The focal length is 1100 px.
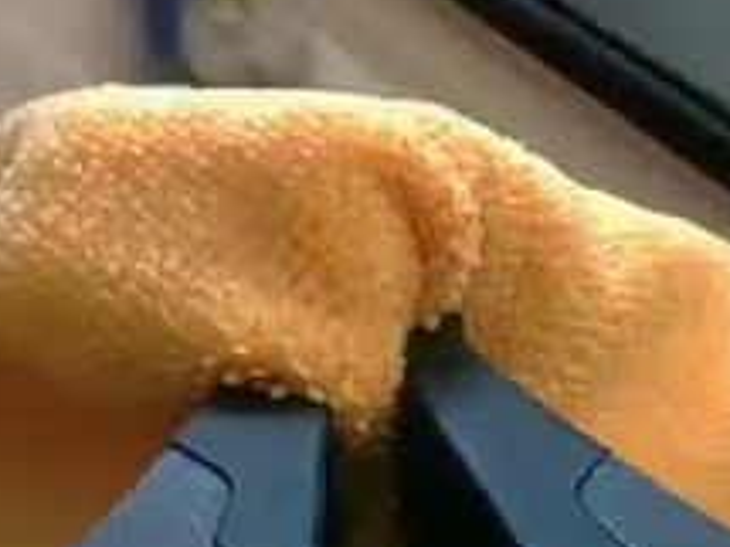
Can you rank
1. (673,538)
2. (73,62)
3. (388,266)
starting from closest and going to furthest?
(673,538), (388,266), (73,62)

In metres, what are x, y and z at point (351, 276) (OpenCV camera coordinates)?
(-0.001, 0.000, 0.096)

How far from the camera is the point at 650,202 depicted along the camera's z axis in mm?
427

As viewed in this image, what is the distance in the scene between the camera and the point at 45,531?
10.4cm

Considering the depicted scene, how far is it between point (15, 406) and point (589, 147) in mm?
365

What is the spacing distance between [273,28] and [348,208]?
0.215 meters

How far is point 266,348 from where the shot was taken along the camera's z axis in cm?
9.0

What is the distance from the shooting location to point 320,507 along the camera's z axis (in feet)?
0.236

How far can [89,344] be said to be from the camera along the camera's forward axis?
0.095 m

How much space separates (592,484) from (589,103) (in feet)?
1.301

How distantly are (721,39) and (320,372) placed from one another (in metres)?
1.796

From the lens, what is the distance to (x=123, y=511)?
67mm

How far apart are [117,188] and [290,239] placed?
0.055 feet

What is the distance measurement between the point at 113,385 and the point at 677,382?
6.1 centimetres

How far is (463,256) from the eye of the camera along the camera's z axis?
0.333 feet

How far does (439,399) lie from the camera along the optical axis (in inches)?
3.36

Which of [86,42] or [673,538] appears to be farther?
[86,42]

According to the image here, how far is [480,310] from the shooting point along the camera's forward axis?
108 mm

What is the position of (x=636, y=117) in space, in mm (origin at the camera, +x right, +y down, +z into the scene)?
(108, -64, 446)

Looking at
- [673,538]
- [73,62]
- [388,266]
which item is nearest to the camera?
[673,538]

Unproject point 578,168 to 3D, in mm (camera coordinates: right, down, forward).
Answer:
(82, -42, 432)

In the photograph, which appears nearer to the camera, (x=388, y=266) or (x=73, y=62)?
(x=388, y=266)
